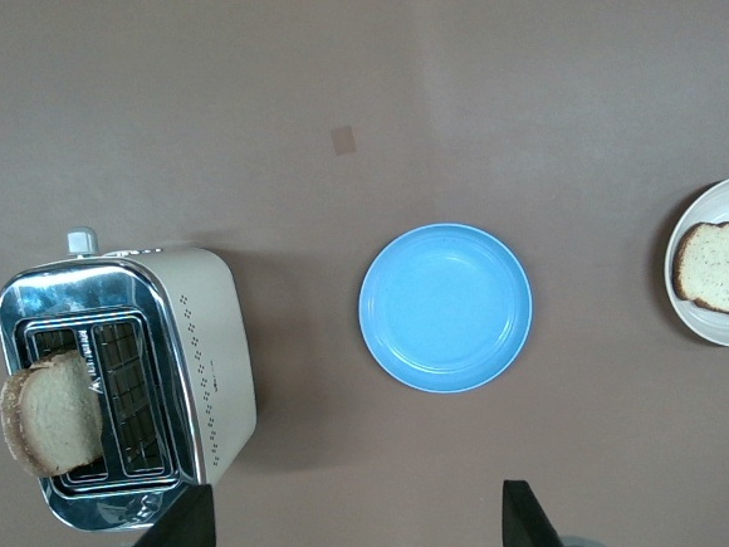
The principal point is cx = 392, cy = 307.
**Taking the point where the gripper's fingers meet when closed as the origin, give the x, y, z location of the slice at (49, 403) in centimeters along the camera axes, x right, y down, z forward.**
[-27.5, 1.8, 23.7]

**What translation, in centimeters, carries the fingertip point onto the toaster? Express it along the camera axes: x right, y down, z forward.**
[-19.2, -5.1, 24.5]

